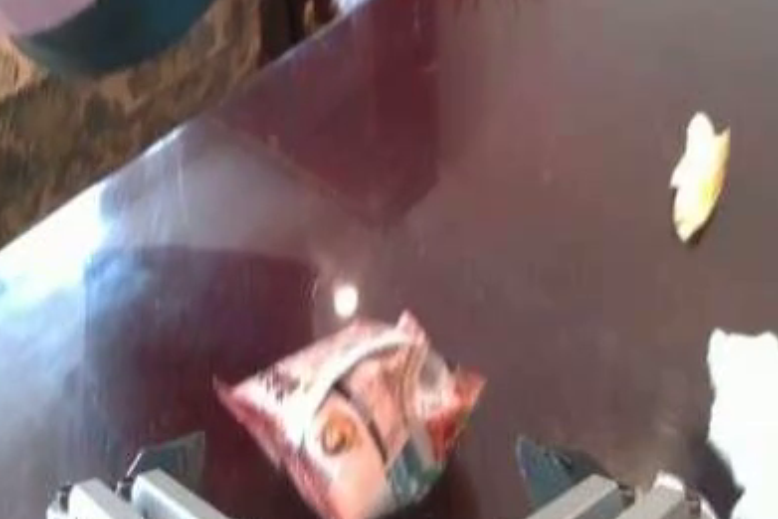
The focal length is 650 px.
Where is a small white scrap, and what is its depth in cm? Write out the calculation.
Location: (699, 175)
Edges: (679, 238), (713, 130)
Size in pixels = sqrt((713 - 679)^2 + (238 - 130)^2) = 113 px
Actual size ≈ 6.8 cm
Depth = focal length * actual size / size in pixels = 650 * 6.8 / 113 = 39.1 cm
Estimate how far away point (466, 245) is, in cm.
39.9
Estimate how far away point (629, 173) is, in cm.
42.5
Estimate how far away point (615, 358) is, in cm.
33.1
